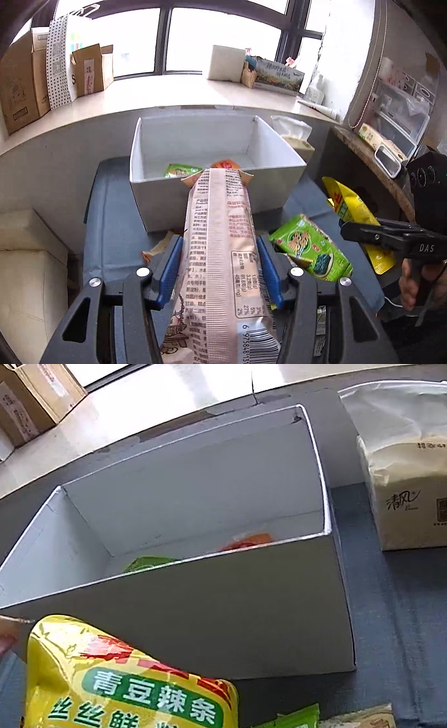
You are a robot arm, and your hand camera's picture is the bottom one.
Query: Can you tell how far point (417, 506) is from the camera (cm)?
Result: 31.0
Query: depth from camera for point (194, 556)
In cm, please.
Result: 43.4
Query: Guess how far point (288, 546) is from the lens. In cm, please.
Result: 20.9
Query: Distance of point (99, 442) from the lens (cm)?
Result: 48.6
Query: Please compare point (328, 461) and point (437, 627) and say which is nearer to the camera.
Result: point (437, 627)
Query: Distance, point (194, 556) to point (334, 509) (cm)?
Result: 16.2
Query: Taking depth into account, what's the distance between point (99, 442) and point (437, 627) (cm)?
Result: 42.4
